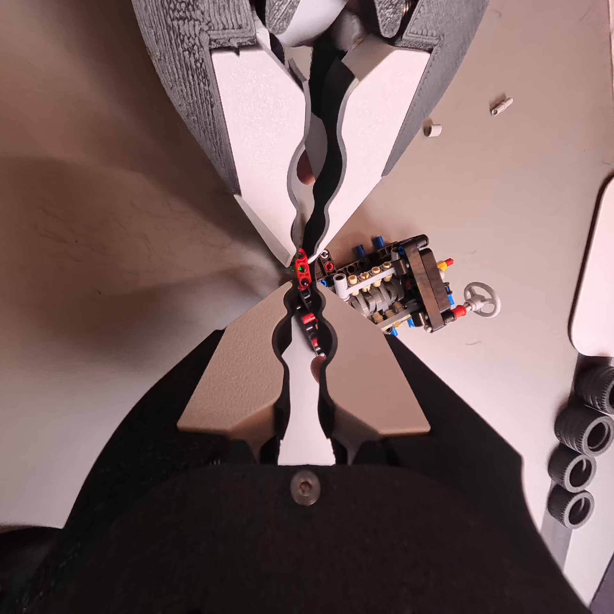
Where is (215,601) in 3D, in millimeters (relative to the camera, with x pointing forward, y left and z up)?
(37, 13, -43)

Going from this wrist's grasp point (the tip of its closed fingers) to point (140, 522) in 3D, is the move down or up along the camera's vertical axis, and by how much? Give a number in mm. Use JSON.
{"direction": "down", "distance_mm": 52}

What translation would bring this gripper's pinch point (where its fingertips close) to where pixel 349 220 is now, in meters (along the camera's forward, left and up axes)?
(0.029, -0.030, 0.047)

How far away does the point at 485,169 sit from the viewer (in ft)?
0.654

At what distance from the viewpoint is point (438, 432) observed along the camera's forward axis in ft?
0.207

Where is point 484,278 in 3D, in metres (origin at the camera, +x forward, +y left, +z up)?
(0.213, -0.147, 0.024)

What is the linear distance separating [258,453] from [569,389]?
0.325 metres

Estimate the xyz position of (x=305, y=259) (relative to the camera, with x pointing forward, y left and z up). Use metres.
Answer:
(0.151, 0.001, 0.028)

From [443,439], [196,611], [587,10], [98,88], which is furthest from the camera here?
[587,10]

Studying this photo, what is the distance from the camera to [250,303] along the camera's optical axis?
0.175m

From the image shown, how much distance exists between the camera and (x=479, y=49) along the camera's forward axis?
0.185 m

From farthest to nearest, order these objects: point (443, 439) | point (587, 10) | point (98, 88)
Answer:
point (587, 10), point (98, 88), point (443, 439)

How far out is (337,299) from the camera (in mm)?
115

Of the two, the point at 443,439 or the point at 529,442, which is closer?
the point at 443,439

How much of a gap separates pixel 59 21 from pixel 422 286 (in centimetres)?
23.7

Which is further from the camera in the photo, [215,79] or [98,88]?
[98,88]

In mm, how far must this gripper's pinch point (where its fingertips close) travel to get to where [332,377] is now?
84

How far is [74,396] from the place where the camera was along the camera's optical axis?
0.159m

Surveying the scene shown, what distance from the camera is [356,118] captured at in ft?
0.284

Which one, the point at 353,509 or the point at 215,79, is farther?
the point at 215,79

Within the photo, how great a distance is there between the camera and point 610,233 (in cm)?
23.1

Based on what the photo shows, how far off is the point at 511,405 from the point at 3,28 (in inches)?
16.83

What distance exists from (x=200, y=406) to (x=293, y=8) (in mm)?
100

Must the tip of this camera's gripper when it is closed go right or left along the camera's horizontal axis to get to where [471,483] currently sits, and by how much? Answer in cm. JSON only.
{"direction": "right", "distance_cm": 3.4}

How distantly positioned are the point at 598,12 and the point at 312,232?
0.302 m

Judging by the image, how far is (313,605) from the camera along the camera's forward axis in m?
0.037

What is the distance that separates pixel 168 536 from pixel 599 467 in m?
0.436
